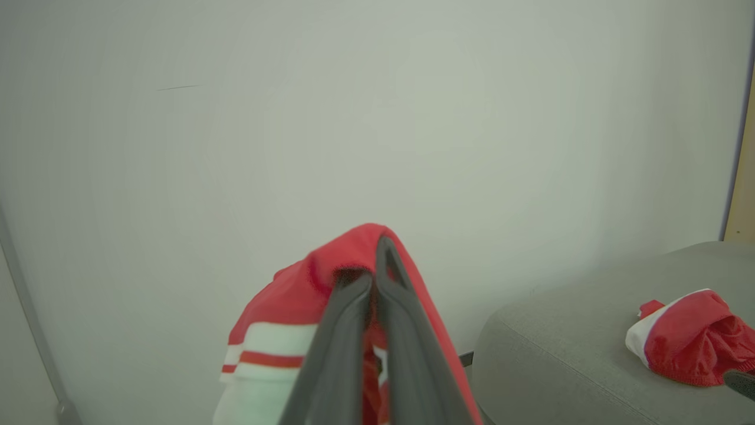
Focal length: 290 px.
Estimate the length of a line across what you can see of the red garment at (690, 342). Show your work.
Real span ≈ 13.2 cm
Edge pixels: (690, 294), (690, 383)
Span in pixels = 383 - 294 = 89 px
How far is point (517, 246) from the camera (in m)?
1.00
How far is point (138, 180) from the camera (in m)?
0.62
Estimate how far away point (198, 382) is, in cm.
73.8
